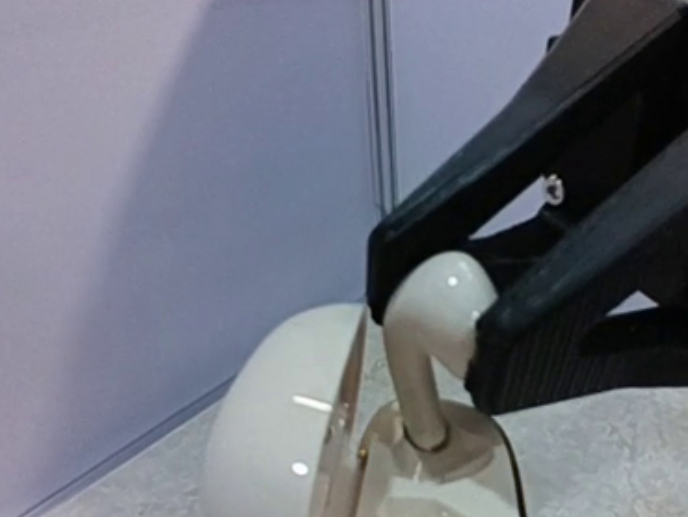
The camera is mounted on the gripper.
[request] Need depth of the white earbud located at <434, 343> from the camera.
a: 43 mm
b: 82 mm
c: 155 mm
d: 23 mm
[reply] b
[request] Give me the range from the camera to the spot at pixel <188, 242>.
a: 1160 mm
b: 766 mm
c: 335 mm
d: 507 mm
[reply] b
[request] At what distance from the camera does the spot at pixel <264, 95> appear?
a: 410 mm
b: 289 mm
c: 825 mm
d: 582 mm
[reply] c
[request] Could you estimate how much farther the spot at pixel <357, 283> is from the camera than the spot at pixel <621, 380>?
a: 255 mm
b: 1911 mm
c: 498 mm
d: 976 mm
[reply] d
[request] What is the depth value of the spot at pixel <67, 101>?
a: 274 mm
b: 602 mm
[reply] b
